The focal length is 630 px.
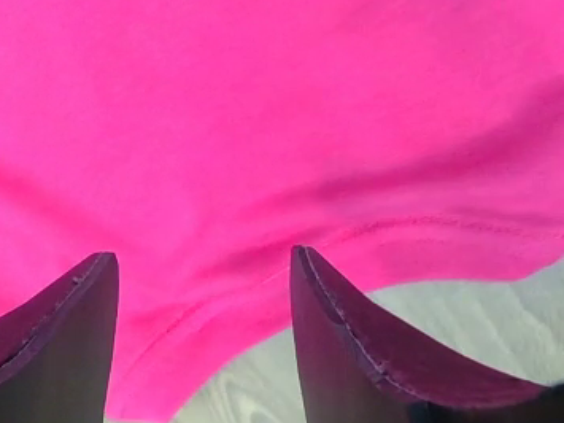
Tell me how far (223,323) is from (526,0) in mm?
162

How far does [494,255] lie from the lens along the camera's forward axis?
224mm

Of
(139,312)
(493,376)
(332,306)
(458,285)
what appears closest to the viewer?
(493,376)

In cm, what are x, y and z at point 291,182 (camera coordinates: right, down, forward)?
(0.3, -1.1, 23.0)

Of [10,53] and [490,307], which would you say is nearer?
[10,53]

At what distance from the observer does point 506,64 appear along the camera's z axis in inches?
7.90

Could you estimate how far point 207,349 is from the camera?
26.4 cm

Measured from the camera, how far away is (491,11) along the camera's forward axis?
0.636 ft

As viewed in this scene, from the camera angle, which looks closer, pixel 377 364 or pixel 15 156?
pixel 377 364

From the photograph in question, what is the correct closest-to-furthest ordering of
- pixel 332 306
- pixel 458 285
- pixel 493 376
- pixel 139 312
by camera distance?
pixel 493 376
pixel 332 306
pixel 458 285
pixel 139 312

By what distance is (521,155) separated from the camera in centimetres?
21.0

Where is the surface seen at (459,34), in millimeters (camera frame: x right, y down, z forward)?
(55, -55, 198)

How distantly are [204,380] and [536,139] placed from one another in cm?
16.0

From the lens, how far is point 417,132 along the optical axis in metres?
0.214

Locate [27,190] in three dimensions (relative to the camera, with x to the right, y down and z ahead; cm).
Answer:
(-10.4, -0.9, 24.8)

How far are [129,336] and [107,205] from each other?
0.062 meters

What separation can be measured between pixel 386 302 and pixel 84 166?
0.424 ft

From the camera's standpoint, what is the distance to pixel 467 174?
0.217m

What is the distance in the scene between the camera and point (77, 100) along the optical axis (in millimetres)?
228

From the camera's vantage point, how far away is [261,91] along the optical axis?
21.6 centimetres

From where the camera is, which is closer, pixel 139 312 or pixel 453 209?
pixel 453 209

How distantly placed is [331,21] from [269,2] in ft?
0.069

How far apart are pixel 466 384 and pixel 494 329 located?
18.7cm
